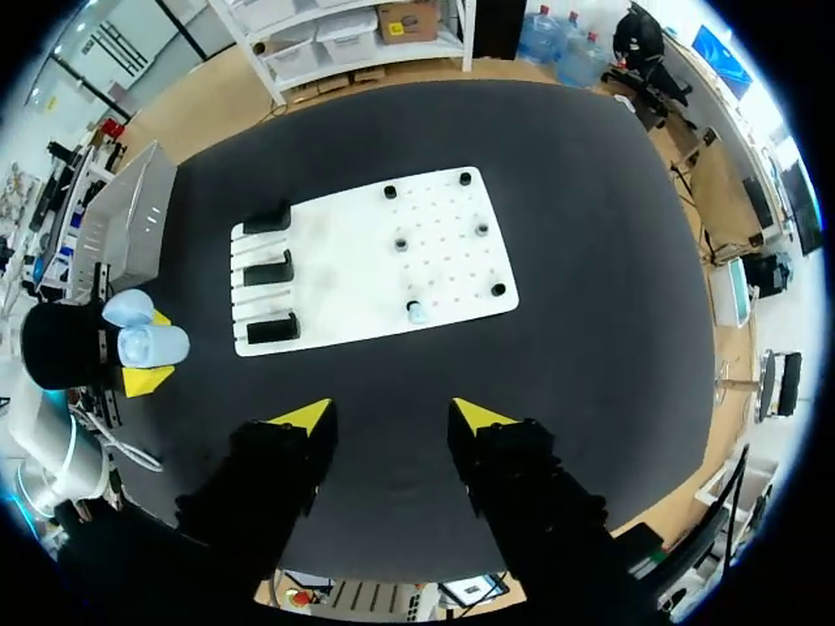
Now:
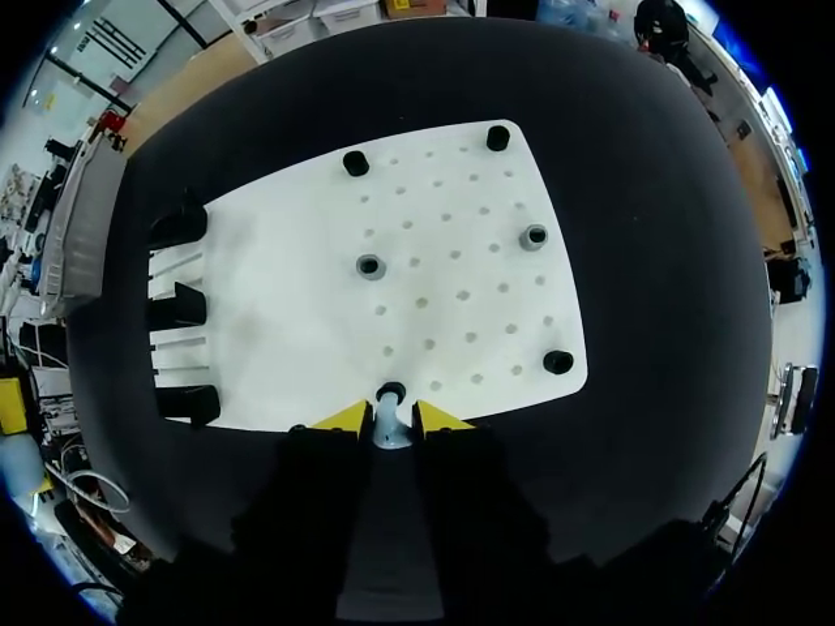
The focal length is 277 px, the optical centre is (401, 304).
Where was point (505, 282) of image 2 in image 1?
[468, 252]
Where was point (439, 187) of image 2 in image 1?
[434, 205]
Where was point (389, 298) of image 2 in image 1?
[410, 260]
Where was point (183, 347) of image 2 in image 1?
[269, 299]
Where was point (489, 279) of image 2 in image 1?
[460, 251]
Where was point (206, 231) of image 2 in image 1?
[290, 224]
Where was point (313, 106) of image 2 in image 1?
[357, 151]
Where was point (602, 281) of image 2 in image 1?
[524, 252]
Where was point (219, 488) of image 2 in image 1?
[282, 405]
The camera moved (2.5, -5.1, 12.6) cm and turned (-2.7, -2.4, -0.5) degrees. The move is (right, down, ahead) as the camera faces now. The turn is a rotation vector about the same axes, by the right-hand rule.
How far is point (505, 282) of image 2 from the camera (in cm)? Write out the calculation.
Match in image 1: (468, 252)
Lens distortion: small
Without the rotation = (468, 252) rotated by (2.7, 2.4, 0.5) degrees = (482, 238)
Parallax in y = 238 - 282 = -44 px
Pixels from centre = 238 - 304 = -66 px
Depth = (focal length * move down - pixels from centre * move ahead) / parallax = (277 * (-5.1) - (-66) * 12.6) / (-44) = (-1412.7 - (-831.6)) / (-44) = -581.1 / (-44) = 13.2 cm
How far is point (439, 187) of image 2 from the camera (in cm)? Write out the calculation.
Match in image 1: (434, 205)
Lens distortion: too large to triangulate
Estimated depth ≈ 13.4 cm
